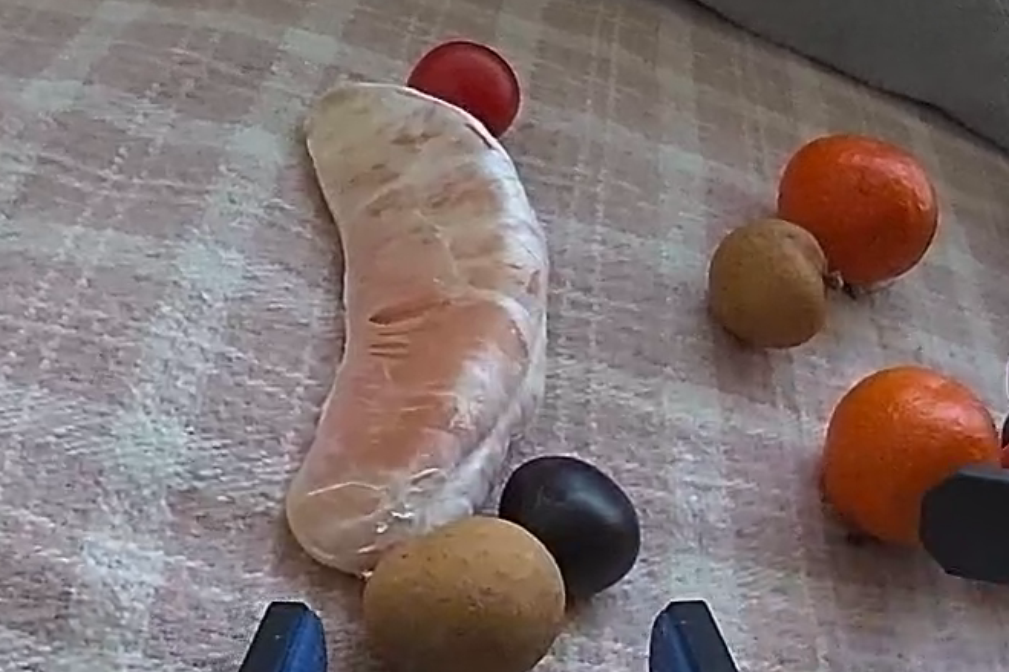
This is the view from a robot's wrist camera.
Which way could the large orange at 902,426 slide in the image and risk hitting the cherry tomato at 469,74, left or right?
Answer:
left
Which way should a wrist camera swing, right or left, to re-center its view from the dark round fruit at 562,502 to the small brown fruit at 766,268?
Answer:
right
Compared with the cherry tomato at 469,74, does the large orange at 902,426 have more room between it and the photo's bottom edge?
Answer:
no
